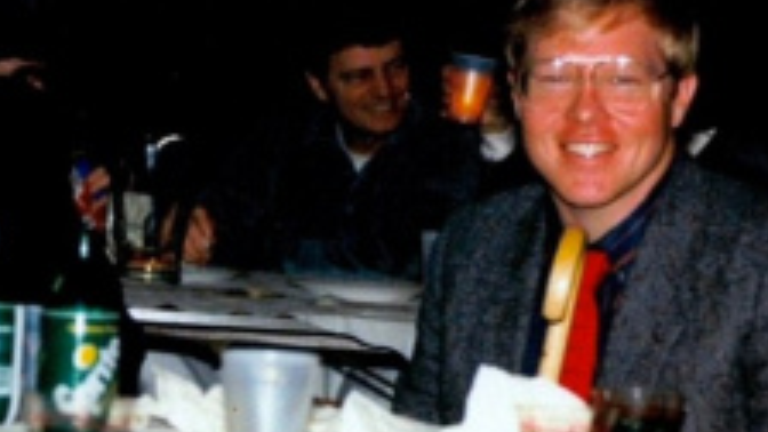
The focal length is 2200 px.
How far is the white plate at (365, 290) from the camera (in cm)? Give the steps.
Edges: (298, 285), (420, 290)
True size ≈ 28.9 cm
Size in pixels = √((420 - 298)² + (290 - 285)²) = 122 px
Depth = focal length × true size / size in pixels = 2200 × 28.9 / 122 = 521.1 cm
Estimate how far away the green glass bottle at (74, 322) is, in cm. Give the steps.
Edges: (87, 227), (75, 415)
True size ≈ 17.7 cm
Size in pixels = √((87 - 75)² + (415 - 227)²) = 188 px
Depth = focal length × true size / size in pixels = 2200 × 17.7 / 188 = 207.1 cm
